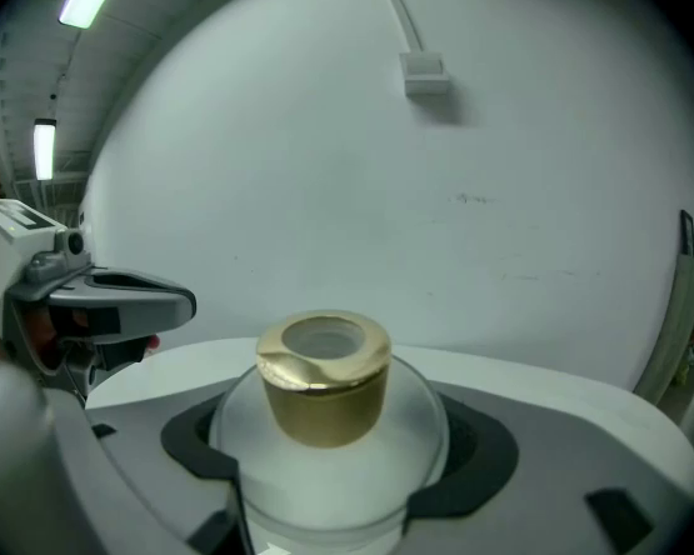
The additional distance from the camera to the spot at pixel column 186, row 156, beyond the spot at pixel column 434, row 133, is 5.9 inches.
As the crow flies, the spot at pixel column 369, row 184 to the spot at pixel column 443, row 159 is 6.0 inches.
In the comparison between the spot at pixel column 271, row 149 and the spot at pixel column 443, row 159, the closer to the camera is the spot at pixel column 443, row 159.
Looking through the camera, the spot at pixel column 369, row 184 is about 14.3 inches away.
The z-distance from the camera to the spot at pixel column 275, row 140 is 15.1 inches.
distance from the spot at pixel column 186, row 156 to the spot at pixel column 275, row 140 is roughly 15.4 inches
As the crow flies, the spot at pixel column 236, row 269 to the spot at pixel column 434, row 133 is 23.2 inches.
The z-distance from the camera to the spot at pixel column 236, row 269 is 19.7 inches.
